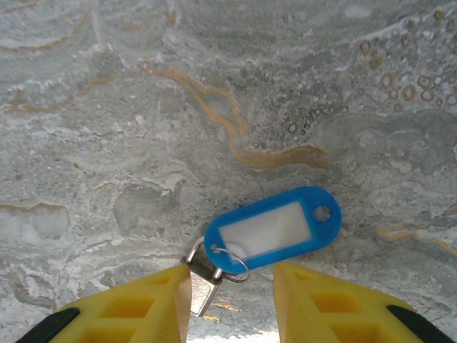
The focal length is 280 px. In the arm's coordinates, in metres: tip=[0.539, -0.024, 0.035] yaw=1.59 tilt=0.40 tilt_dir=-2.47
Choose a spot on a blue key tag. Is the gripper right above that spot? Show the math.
Blue key tag: at (275, 228)
Going straight down, the gripper lands at: (237, 267)
Offset right in the picture ≈ 0.013 m
Offset up in the picture ≈ 0.015 m
Picture right, in the arm's axes = (cos(yaw), sin(yaw)) = (cos(1.59), sin(1.59)) = (-0.019, 1.000)
Picture up, in the arm's axes = (-sin(yaw), cos(yaw)) = (-1.000, -0.019)
Move = offset right * picture right + offset up * picture up = 0.013 * (-0.019, 1.000) + 0.015 * (-1.000, -0.019) = (-0.015, 0.013) m
Target = tip + move = (0.539, -0.024) + (-0.015, 0.013) = (0.524, -0.011) m
Distance to move = sqrt((-0.015)^2 + 0.013^2) = 0.01985 m
Lined up (within 0.02 m)? 0.01985 < 0.02, so yes
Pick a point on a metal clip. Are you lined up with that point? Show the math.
Metal clip: at (204, 282)
Going straight down, the gripper lands at: (237, 267)
Offset right in the picture ≈ -0.014 m
Offset up in the picture ≈ -0.009 m
Picture right, in the arm's axes = (cos(yaw), sin(yaw)) = (cos(1.59), sin(1.59)) = (-0.019, 1.000)
Picture up, in the arm's axes = (-sin(yaw), cos(yaw)) = (-1.000, -0.019)
Move = offset right * picture right + offset up * picture up = -0.014 * (-0.019, 1.000) + (-0.009) * (-1.000, -0.019) = (0.009, -0.014) m
Target = tip + move = (0.539, -0.024) + (0.009, -0.014) = (0.548, -0.038) m
Distance to move = sqrt(0.009^2 + (-0.014)^2) = 0.017 m
Lined up (within 0.02 m)? 0.017 < 0.02, so yes
